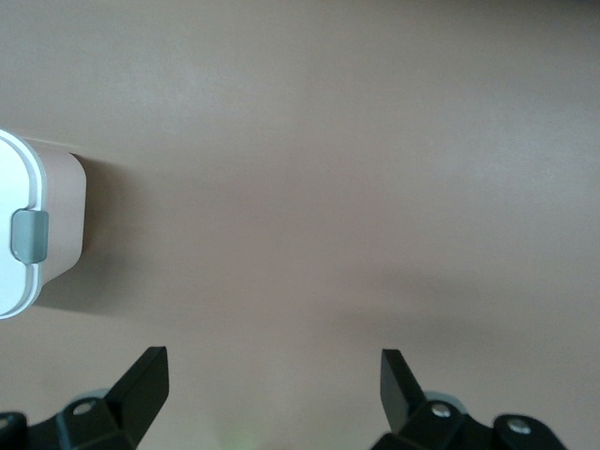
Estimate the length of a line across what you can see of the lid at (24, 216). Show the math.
Physical size ≈ 20.6 cm
Endpoints: (24, 142), (24, 308)
Size in pixels = 308 − 142 = 166 px
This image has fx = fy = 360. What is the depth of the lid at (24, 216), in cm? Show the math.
Distance = focal length × physical size / size in pixels = 360 × 20.6 / 166 = 44.7 cm
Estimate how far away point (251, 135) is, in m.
0.561
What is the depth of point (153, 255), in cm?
59.2
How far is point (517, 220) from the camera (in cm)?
58.0
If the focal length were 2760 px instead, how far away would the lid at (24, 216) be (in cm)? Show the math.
Distance = focal length × physical size / size in pixels = 2760 × 20.6 / 166 = 342.5 cm
